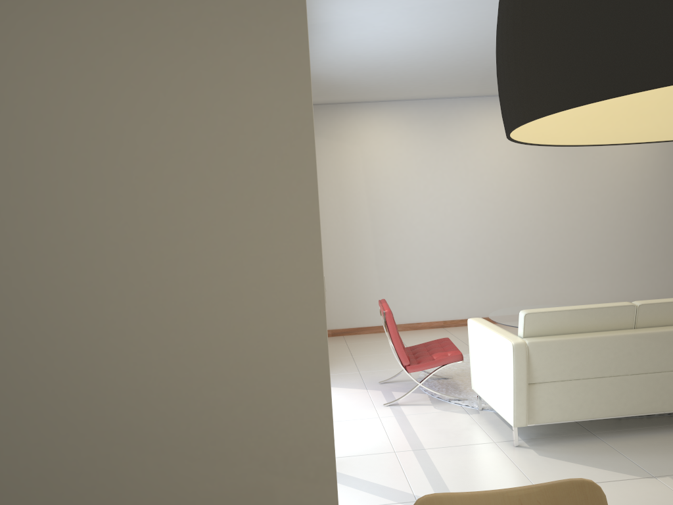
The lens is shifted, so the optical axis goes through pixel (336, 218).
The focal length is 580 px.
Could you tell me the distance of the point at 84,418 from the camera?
2.08 meters

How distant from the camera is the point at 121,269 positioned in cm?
209

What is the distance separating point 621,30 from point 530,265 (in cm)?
816

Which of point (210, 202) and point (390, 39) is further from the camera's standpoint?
point (390, 39)

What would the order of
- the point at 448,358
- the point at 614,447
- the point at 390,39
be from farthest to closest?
1. the point at 390,39
2. the point at 448,358
3. the point at 614,447

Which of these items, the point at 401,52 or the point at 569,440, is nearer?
the point at 569,440

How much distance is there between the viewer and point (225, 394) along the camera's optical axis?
2.11 m

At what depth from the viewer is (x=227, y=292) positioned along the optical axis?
212 cm

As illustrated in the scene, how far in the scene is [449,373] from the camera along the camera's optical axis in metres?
5.75

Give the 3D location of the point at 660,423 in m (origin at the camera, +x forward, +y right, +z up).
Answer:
(4.16, 2.32, -1.47)

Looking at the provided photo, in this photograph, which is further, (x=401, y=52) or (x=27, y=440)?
(x=401, y=52)

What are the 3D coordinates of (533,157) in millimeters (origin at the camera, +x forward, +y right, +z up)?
(8209, 2786, 855)

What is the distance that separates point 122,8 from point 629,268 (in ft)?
26.5

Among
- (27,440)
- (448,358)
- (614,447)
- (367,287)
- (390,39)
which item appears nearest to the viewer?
(27,440)

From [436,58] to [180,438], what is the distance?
4.87 m

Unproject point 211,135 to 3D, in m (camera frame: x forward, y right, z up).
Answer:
(2.12, -0.45, 0.30)

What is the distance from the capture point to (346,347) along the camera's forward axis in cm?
725

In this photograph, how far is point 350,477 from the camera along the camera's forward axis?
362 cm

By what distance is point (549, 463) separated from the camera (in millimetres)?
3634

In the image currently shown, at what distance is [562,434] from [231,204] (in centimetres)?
319

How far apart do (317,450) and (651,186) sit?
25.7 feet

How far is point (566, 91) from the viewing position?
1.78 feet

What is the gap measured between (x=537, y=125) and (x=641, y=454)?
3.65 meters
